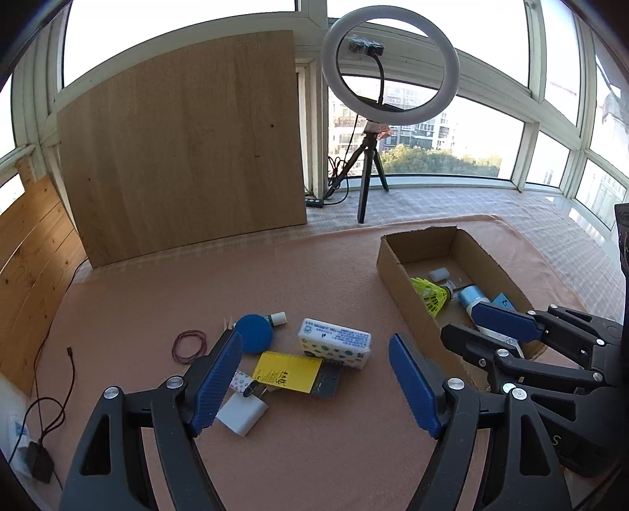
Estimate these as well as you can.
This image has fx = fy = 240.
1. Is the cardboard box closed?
No, the cardboard box is open at the top.
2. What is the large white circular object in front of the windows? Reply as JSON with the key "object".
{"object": "ring light"}
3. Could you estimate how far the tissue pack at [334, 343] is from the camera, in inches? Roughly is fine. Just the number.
9
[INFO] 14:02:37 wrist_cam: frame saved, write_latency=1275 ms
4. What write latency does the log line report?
The log line reports a write latency of 1275 ms.
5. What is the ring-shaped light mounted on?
A black tripod
